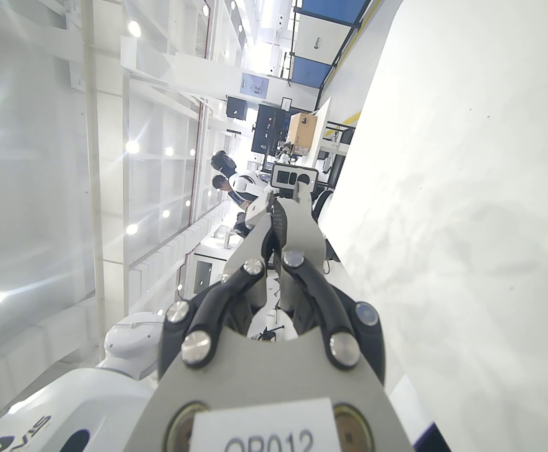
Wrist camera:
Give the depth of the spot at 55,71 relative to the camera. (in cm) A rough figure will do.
232 cm
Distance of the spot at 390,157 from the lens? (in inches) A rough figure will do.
14 in
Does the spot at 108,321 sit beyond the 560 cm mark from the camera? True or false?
False
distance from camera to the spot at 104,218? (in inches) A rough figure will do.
123 in
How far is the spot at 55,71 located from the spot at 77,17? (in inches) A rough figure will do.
29 in
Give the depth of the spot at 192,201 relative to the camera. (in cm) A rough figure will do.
567 cm
